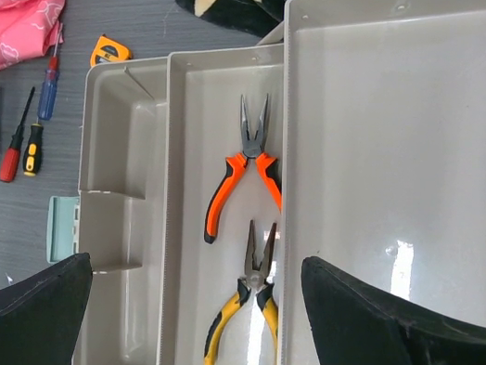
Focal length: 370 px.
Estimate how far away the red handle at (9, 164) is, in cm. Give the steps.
Real span ≈ 5.6 cm
Edges: (5, 181), (14, 149)
Span in pixels = √((14 - 5)² + (181 - 149)²) = 33 px
Distance = focal length · real span / span in pixels = 370 · 5.6 / 33 = 62.8 cm
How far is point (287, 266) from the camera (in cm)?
29.5
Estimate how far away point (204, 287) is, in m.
0.390
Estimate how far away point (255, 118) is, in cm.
38.1
